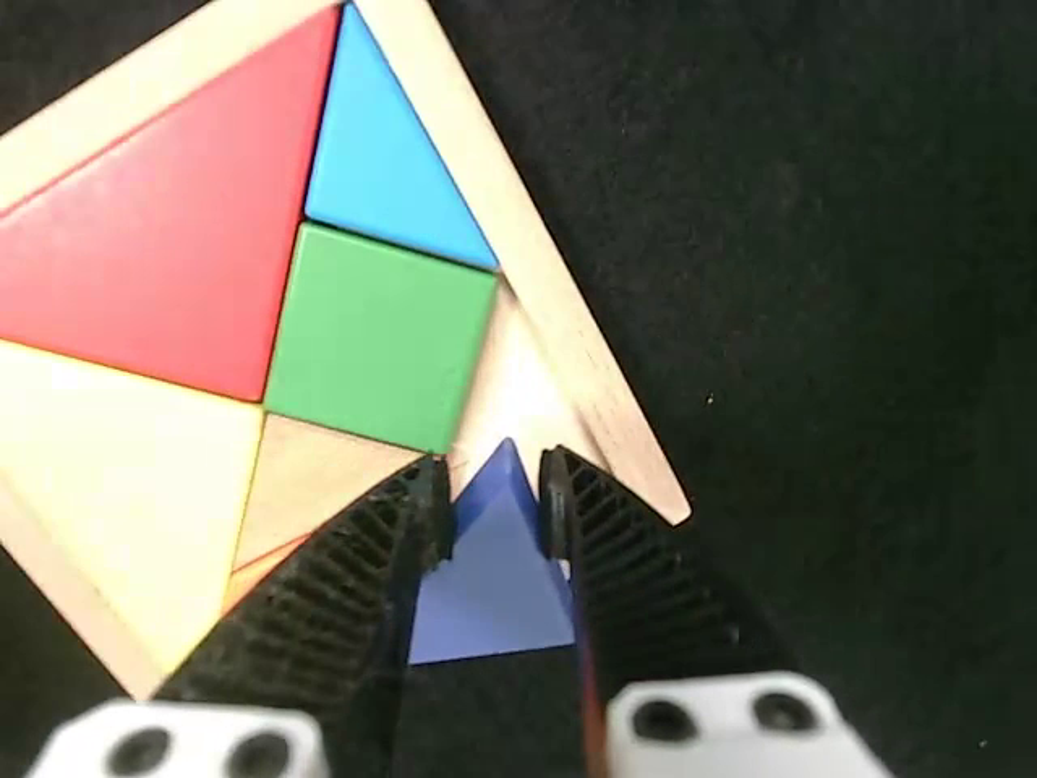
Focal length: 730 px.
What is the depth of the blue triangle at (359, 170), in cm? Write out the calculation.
Real span ≈ 2.4 cm
Edges: (306, 200), (425, 134)
Span in the image = √((425 − 306)² + (200 − 134)²) = 136 px
Depth = focal length × real span ÷ span in the image = 730 × 2.4 ÷ 136 = 12.9 cm
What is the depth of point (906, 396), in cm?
15.2
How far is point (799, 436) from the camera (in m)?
0.15
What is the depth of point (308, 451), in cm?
14.9
